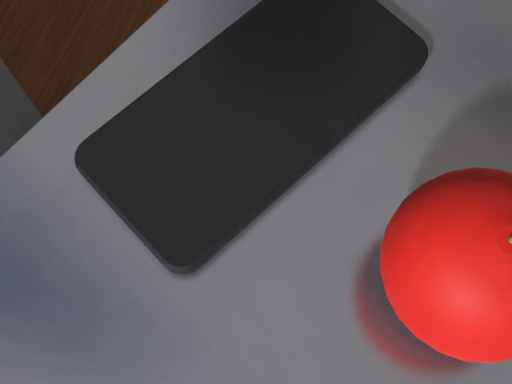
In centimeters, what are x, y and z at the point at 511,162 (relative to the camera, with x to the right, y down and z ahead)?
(10.7, -1.2, 25.8)

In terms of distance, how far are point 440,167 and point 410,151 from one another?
1.4 centimetres

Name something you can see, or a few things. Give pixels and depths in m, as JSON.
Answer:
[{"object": "phone", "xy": [246, 121], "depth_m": 0.256}]

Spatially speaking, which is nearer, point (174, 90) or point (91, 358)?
point (91, 358)

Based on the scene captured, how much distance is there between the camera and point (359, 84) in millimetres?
262

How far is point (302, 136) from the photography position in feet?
0.831

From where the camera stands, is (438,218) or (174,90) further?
(174,90)

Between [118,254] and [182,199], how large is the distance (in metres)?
0.033

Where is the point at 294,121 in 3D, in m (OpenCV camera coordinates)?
(0.016, -0.029, 0.256)

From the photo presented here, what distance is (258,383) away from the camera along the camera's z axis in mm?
228

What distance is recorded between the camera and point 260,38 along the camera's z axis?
26.9 cm

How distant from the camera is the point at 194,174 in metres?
0.247

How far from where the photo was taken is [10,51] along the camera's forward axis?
1.019 m

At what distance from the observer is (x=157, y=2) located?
1053 millimetres

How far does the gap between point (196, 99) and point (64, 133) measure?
58 millimetres

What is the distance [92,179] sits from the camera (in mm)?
247

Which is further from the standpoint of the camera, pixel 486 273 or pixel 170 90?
pixel 170 90

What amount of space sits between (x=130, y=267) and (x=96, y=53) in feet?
2.772
